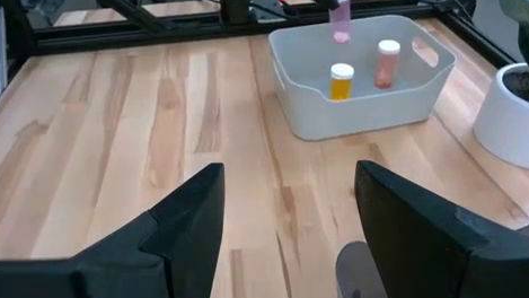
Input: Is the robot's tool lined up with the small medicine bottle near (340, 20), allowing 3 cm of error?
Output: No.
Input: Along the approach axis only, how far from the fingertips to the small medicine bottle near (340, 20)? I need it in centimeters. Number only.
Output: 33.3
